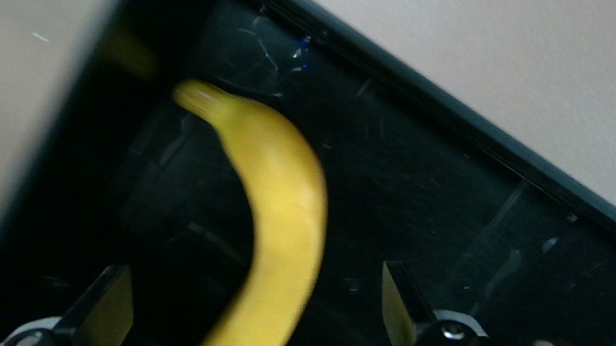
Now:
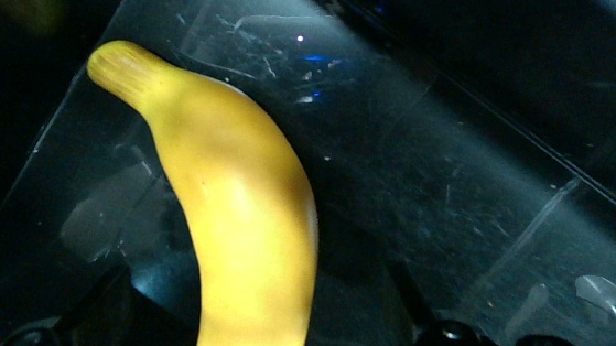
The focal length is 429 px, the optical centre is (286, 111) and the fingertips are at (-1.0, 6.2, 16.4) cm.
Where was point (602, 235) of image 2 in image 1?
[554, 216]
